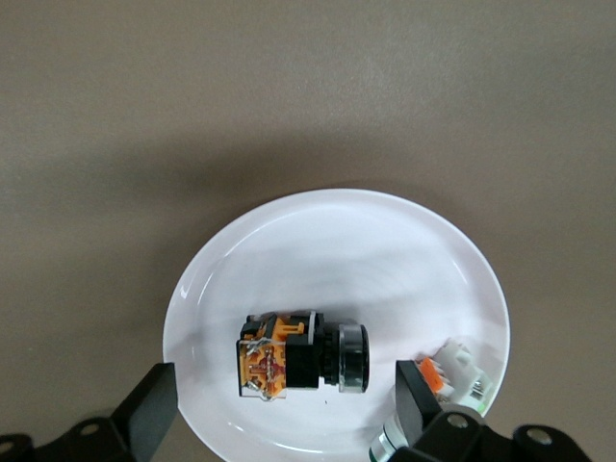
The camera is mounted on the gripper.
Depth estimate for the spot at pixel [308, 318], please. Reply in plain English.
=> Approximately 8.1 in.
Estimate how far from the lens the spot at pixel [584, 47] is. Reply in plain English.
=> Looks like 7.0 in.
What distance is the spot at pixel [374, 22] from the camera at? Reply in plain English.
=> Somewhere near 6.8 in.
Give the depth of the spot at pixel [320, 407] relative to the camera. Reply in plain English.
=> Estimated at 9.0 in.
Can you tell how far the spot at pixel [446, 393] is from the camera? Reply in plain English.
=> I'd estimate 7.6 in.
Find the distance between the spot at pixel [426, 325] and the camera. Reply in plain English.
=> I'd say 8.4 in.
